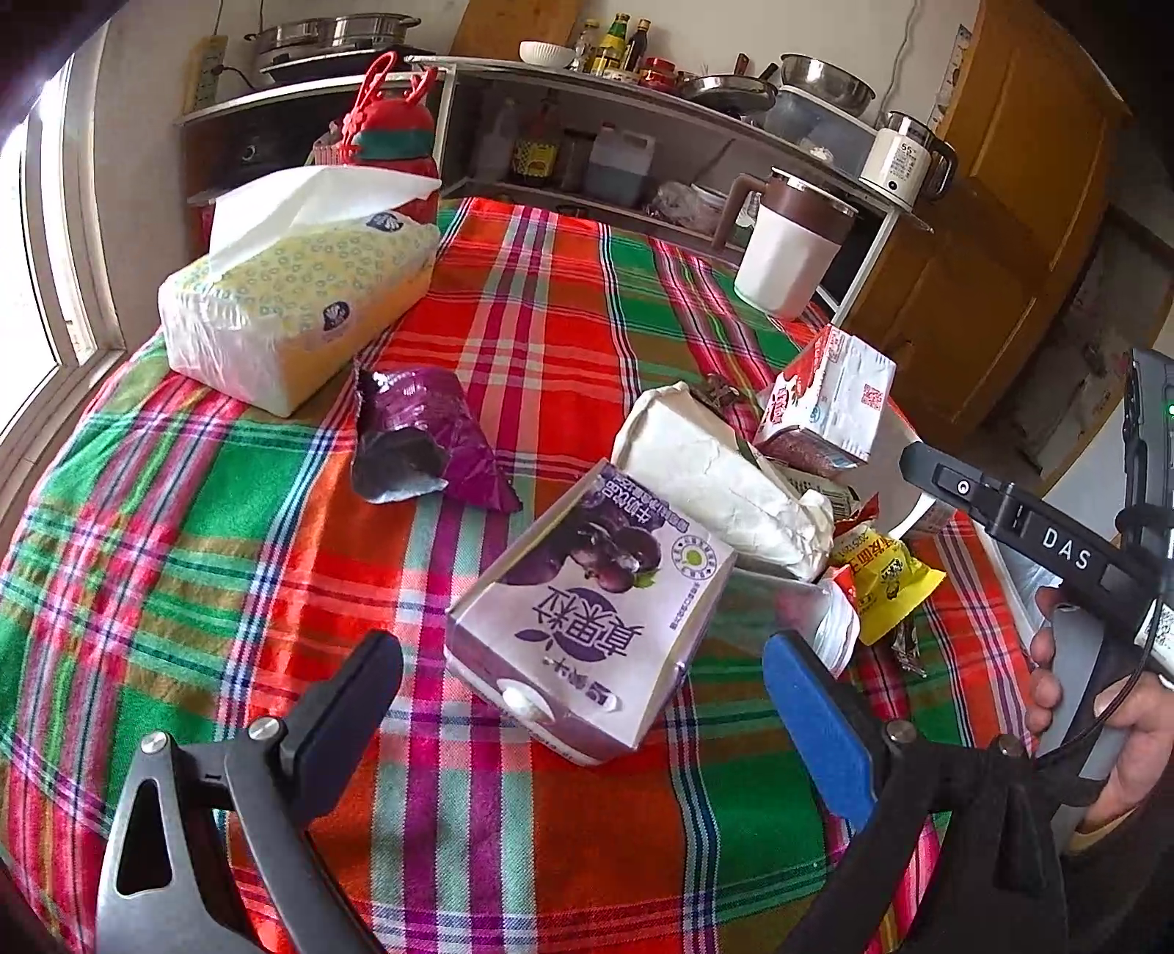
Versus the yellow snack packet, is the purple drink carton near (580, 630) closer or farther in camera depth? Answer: closer
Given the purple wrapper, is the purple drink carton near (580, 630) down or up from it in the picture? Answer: down
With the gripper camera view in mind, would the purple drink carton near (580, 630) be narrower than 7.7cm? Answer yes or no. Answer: yes
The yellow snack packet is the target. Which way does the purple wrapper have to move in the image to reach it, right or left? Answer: right
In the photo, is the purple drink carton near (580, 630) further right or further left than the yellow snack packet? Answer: left
